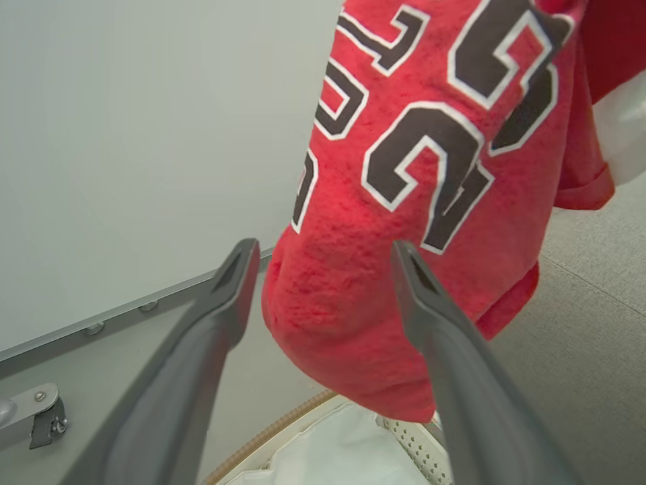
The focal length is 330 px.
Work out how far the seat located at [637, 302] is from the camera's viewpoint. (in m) 0.328 m.
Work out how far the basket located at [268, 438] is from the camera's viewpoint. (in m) 0.389 m.
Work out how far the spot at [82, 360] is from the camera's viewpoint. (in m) 0.609 m.
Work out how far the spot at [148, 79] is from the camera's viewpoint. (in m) 0.453 m.
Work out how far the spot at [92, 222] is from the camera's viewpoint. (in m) 0.510 m.
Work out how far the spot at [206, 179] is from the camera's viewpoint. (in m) 0.591 m.
